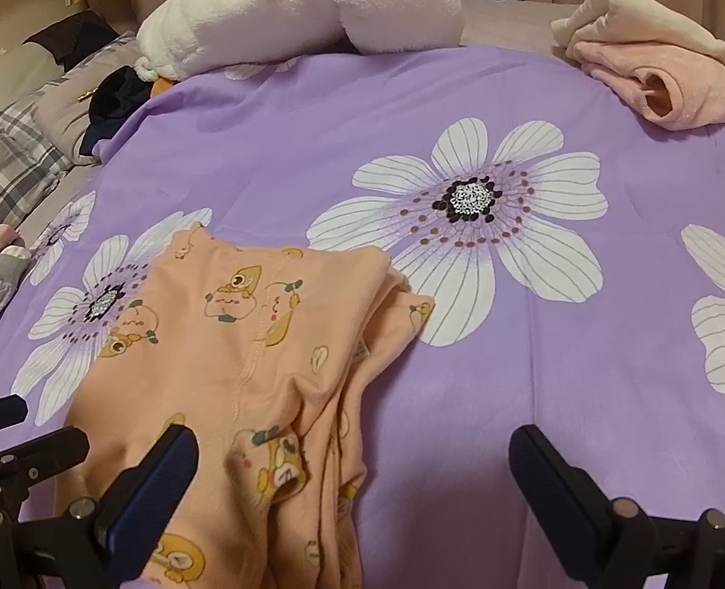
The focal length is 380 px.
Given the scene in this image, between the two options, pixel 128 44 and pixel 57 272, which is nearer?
pixel 57 272

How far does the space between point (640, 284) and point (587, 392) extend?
0.325 feet

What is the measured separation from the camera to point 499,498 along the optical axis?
0.143 meters

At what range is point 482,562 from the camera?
0.124 m

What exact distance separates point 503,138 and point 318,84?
234mm

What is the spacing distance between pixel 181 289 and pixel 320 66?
0.337 metres

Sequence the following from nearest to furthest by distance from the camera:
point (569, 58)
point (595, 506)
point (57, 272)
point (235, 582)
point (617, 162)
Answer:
point (595, 506) < point (235, 582) < point (617, 162) < point (57, 272) < point (569, 58)

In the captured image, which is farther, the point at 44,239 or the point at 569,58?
the point at 44,239

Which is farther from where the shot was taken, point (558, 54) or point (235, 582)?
point (558, 54)

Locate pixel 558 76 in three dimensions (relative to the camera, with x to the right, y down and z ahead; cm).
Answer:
(22.0, -25.2, 33.1)

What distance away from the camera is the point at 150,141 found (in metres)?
0.439

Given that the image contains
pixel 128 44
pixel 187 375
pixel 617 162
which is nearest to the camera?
pixel 187 375

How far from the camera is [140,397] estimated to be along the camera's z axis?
0.180 m

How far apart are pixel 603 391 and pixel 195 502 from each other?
0.675 feet

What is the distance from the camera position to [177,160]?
1.409 ft

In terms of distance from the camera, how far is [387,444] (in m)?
0.171

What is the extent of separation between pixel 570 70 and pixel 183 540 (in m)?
0.538

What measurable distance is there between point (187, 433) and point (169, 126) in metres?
0.508

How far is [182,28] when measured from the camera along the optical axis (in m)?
0.367

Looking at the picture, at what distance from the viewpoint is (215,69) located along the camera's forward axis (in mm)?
435

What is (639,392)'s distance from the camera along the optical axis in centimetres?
15.7

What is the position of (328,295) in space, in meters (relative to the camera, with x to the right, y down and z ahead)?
(-0.017, 0.001, 0.182)

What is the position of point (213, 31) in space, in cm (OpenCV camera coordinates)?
(-18.2, -33.3, 35.6)
